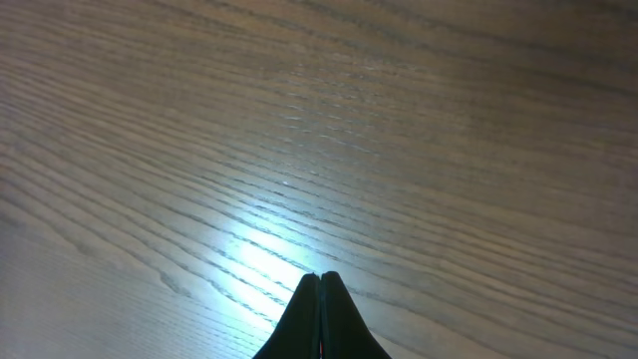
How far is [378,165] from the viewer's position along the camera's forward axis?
185mm

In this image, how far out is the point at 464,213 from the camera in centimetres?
17.8

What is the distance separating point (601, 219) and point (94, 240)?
0.334m

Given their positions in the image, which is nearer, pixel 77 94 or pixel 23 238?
pixel 77 94

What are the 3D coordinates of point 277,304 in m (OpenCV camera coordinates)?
(-0.026, 0.086, 0.219)

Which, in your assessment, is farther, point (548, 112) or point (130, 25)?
point (130, 25)

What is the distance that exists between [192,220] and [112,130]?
0.289ft

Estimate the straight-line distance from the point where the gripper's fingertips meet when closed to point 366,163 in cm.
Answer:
10.6

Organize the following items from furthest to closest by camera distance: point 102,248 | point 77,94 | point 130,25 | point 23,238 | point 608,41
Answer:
point 23,238, point 102,248, point 77,94, point 130,25, point 608,41

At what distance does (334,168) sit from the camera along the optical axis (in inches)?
7.58

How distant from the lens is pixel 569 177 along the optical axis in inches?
6.34

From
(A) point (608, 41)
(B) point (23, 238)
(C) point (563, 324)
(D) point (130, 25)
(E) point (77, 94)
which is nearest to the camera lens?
(A) point (608, 41)

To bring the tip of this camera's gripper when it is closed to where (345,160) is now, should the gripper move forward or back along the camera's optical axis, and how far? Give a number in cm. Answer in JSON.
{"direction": "forward", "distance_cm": 9.5}

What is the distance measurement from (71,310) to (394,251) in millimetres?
279

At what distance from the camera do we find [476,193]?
174 mm

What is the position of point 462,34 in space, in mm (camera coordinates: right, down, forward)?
(74, -73, 162)

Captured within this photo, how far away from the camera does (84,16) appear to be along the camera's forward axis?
0.219m

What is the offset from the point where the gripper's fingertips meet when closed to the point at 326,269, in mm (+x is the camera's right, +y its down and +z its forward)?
(7, 23, 111)

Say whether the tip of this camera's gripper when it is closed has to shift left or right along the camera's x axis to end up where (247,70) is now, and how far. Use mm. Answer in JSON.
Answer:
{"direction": "left", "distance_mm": 41}

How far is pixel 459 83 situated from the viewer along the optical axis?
0.167 m

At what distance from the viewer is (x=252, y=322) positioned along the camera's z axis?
227 mm

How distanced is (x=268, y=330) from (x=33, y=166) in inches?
8.98

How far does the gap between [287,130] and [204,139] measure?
58 mm

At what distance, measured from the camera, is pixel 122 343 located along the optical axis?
266mm

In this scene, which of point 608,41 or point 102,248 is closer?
point 608,41

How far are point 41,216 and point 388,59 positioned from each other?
29.7cm

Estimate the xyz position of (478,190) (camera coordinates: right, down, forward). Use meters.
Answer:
(0.088, 0.007, 0.173)
